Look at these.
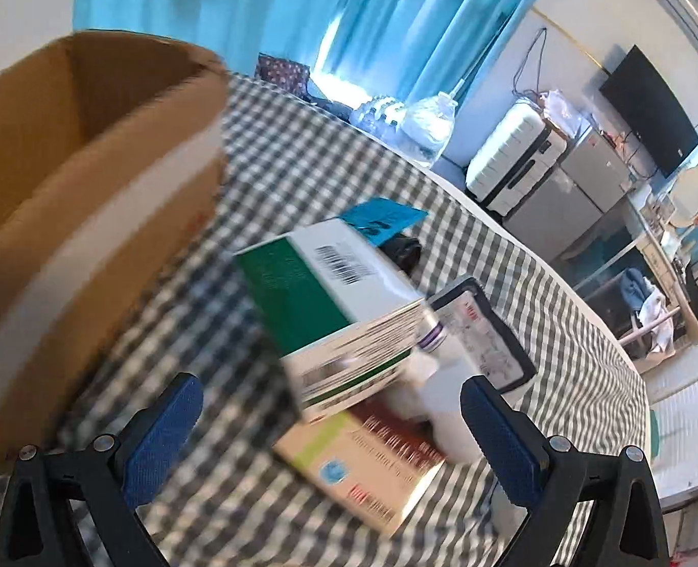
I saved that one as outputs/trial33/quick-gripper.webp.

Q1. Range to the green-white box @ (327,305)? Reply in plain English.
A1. Measured from the camera, the green-white box @ (327,305) is 153 mm away.

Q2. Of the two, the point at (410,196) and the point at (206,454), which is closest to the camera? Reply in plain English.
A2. Comparing the point at (410,196) and the point at (206,454), the smaller distance from the camera belongs to the point at (206,454).

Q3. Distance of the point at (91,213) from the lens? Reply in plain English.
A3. Along the camera's viewing axis, the point at (91,213) is 100 mm out.

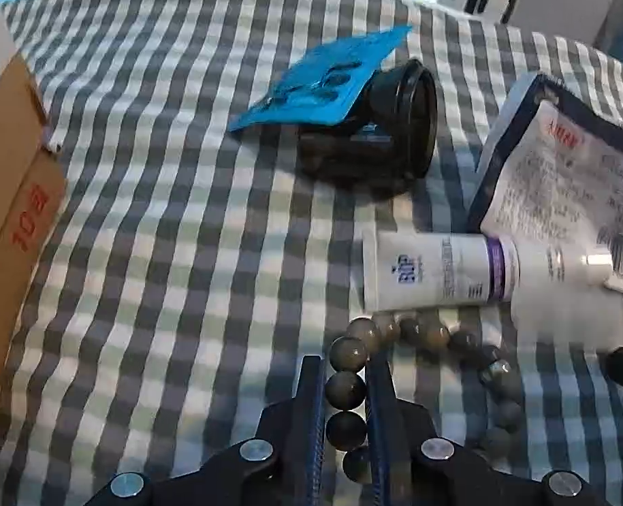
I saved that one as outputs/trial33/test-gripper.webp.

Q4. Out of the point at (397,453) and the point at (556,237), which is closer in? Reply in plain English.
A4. Comparing how far the point at (397,453) and the point at (556,237) are from the camera, the nearer is the point at (397,453).

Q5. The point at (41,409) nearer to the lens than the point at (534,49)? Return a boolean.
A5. True

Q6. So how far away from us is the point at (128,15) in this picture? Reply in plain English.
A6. The photo places the point at (128,15) at a depth of 238 mm.

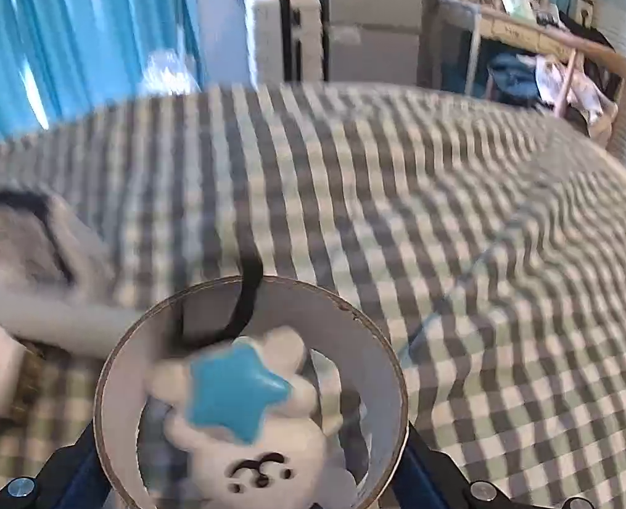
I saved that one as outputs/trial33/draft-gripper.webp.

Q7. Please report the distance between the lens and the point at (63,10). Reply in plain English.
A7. From where the picture was taken, the point at (63,10) is about 1289 mm away.

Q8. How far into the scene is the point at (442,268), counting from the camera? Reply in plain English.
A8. The point at (442,268) is at a depth of 194 mm.

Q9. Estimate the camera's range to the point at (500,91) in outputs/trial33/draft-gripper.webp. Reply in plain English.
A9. The photo places the point at (500,91) in outputs/trial33/draft-gripper.webp at a depth of 1284 mm.

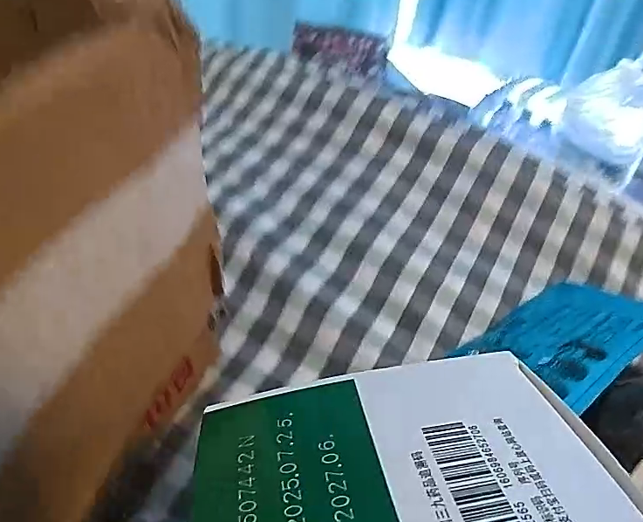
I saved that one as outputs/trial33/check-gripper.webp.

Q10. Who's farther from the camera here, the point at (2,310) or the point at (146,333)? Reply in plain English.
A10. Comparing the point at (2,310) with the point at (146,333), the object at greater depth is the point at (146,333).

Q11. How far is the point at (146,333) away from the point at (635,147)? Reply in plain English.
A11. The distance separating the point at (146,333) and the point at (635,147) is roughly 1352 mm.

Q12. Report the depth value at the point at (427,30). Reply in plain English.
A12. The point at (427,30) appears at a camera distance of 1864 mm.

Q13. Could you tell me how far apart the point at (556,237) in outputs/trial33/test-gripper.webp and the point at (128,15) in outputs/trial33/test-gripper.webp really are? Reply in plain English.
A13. The Euclidean distance from the point at (556,237) in outputs/trial33/test-gripper.webp to the point at (128,15) in outputs/trial33/test-gripper.webp measures 296 mm.

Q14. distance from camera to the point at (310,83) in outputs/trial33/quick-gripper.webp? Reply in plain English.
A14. The point at (310,83) in outputs/trial33/quick-gripper.webp appears at a camera distance of 1481 mm.

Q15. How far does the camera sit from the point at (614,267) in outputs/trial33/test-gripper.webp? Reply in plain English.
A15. The point at (614,267) in outputs/trial33/test-gripper.webp lies at roughly 162 mm from the camera.

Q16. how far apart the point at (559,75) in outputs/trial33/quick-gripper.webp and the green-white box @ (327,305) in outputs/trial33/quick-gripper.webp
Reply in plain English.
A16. The point at (559,75) in outputs/trial33/quick-gripper.webp and the green-white box @ (327,305) in outputs/trial33/quick-gripper.webp are 1915 mm apart.

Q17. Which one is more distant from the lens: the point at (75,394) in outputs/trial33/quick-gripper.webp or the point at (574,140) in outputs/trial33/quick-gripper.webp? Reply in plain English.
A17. Between the point at (75,394) in outputs/trial33/quick-gripper.webp and the point at (574,140) in outputs/trial33/quick-gripper.webp, the object deeper in the scene is the point at (574,140) in outputs/trial33/quick-gripper.webp.

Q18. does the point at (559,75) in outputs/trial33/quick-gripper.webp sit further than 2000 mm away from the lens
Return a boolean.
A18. False

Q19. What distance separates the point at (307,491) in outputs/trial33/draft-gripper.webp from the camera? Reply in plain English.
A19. The point at (307,491) in outputs/trial33/draft-gripper.webp sits 93 mm from the camera.

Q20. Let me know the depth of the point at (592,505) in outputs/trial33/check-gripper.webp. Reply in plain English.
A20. The point at (592,505) in outputs/trial33/check-gripper.webp is at a depth of 74 mm.

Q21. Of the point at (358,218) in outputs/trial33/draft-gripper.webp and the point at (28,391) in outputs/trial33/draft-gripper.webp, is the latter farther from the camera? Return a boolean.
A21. False

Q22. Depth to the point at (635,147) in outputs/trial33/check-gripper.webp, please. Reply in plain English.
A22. The depth of the point at (635,147) in outputs/trial33/check-gripper.webp is 1172 mm.

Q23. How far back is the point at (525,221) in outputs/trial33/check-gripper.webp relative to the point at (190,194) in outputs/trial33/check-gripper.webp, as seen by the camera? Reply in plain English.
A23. The depth of the point at (525,221) in outputs/trial33/check-gripper.webp exceeds that of the point at (190,194) in outputs/trial33/check-gripper.webp by 114 mm.

